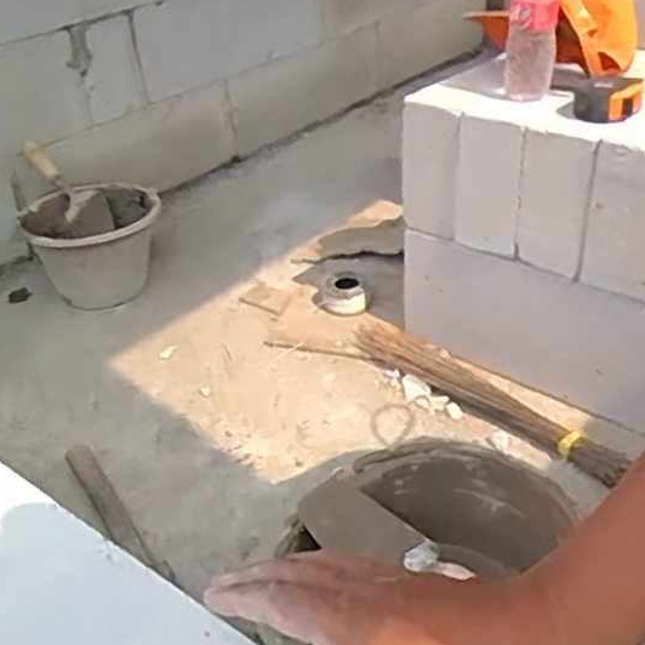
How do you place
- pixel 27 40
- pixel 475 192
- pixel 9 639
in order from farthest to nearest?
1. pixel 27 40
2. pixel 475 192
3. pixel 9 639

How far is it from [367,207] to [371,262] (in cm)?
29.9

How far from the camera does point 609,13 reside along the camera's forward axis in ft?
3.832

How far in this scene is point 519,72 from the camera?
1.173 metres

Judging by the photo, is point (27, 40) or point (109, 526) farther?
point (27, 40)

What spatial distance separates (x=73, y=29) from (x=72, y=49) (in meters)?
0.038

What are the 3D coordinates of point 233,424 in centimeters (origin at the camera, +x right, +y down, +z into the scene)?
(-13.3, 15.3, 124.8)

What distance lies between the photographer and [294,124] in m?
2.363

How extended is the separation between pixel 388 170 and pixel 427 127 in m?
0.899

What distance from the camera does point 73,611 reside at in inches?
18.59

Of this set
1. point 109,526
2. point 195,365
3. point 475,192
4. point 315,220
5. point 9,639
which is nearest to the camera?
point 9,639

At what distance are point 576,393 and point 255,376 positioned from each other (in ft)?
1.620

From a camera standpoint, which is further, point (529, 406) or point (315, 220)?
point (315, 220)

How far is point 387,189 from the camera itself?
198.1 centimetres

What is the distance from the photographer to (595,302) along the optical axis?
45.75 inches

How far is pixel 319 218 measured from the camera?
188.5 cm

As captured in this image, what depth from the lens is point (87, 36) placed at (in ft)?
5.750

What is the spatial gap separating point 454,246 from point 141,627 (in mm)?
913

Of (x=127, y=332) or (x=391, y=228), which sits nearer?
(x=127, y=332)

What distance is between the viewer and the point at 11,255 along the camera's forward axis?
173.7 centimetres

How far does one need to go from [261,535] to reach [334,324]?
0.495m

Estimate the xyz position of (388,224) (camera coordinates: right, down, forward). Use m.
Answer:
(0.137, -0.202, 1.755)

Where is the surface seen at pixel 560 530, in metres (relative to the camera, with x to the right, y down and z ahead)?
(0.227, 0.198, 0.800)
